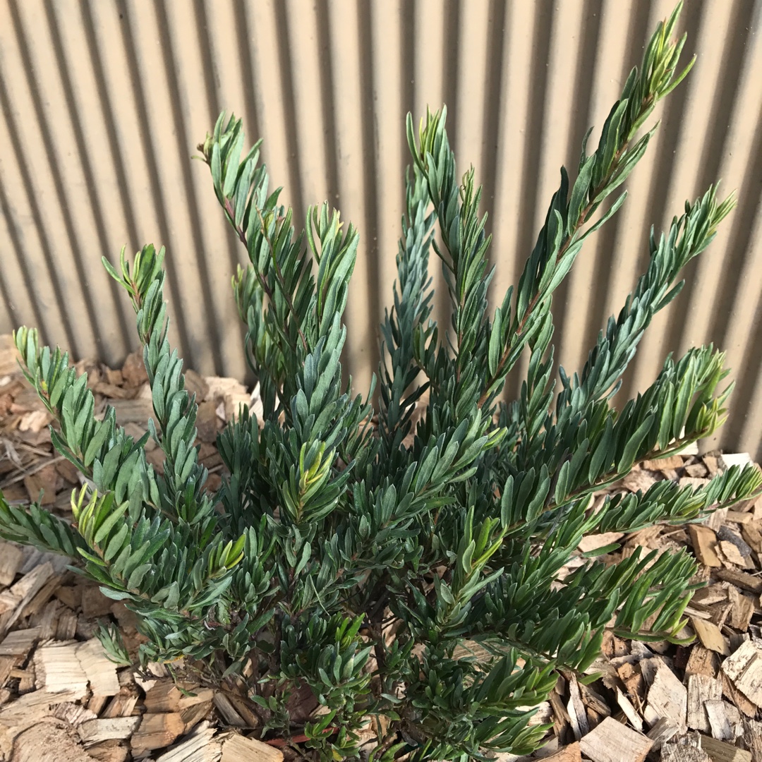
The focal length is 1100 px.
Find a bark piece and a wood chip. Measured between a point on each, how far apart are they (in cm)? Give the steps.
Bark piece: at (699, 698), depth ≈ 59.9 cm
Wood chip: at (668, 697), depth ≈ 60.0 cm
Gap across the image ≈ 1.7 cm
Depth gap = 60.0 − 59.9 = 0.1 cm
Distance = √(gap across the image² + depth gap²) = √(1.7² + 0.1²) = 1.7 cm
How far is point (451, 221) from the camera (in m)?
0.495
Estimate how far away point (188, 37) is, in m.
0.678
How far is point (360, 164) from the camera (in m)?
0.693
